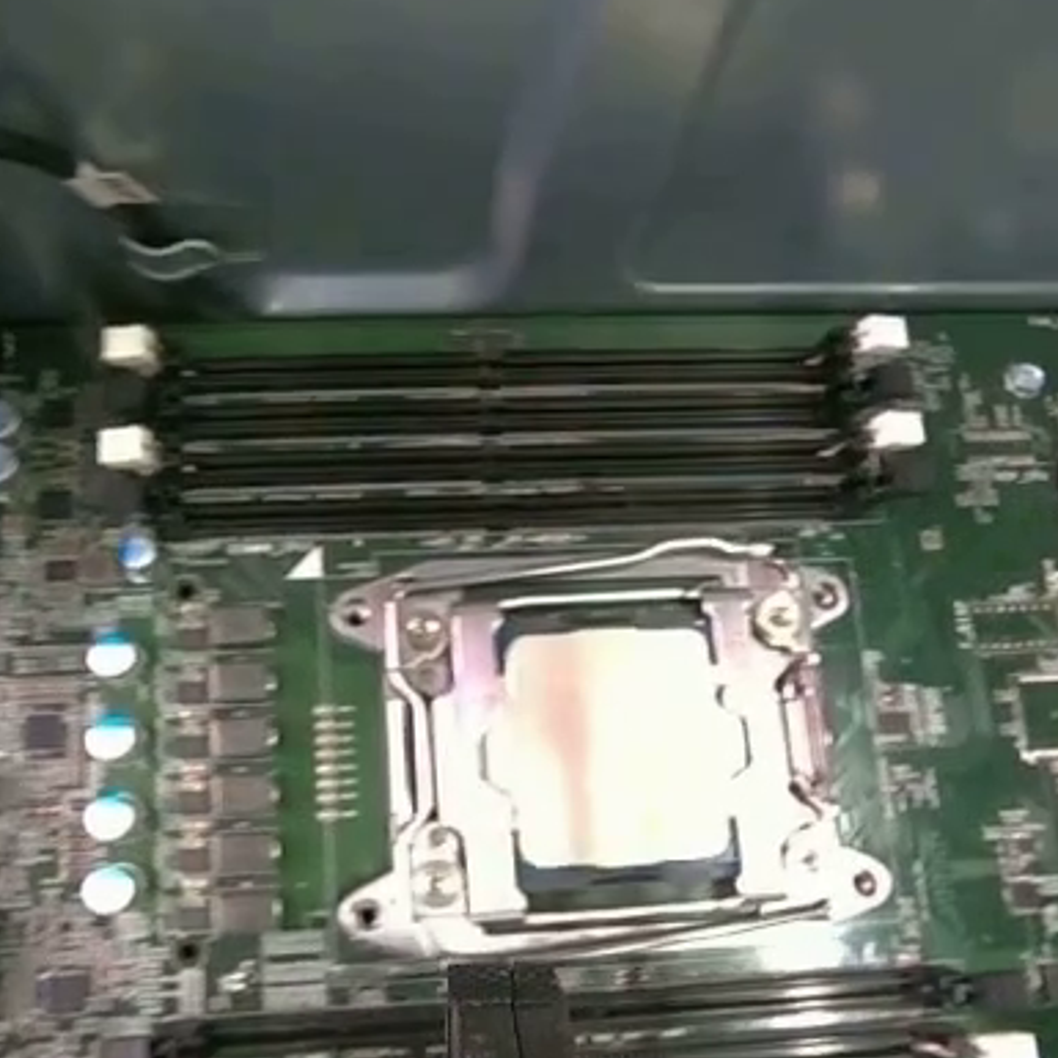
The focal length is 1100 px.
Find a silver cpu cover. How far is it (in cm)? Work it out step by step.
Position in the image: (608, 729)
Opposite edges: (585, 559), (618, 950)
Size in pixels = sqrt((618 - 585)^2 + (950 - 559)^2) = 392 px
True size ≈ 7.3 cm
Depth = focal length * true size / size in pixels = 1100 * 7.3 / 392 = 20.5 cm
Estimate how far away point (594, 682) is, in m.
0.203
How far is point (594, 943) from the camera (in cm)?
19.8
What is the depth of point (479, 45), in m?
0.156
